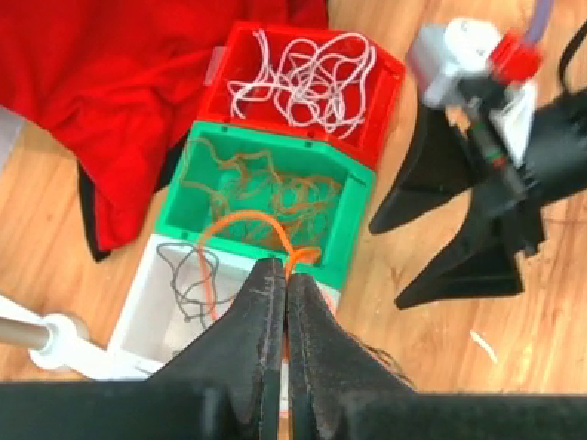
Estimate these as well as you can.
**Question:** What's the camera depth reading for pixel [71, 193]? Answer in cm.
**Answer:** around 74cm

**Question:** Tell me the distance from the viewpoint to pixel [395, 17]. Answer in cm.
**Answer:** around 71cm

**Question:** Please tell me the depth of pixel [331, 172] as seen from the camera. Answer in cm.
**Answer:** around 62cm

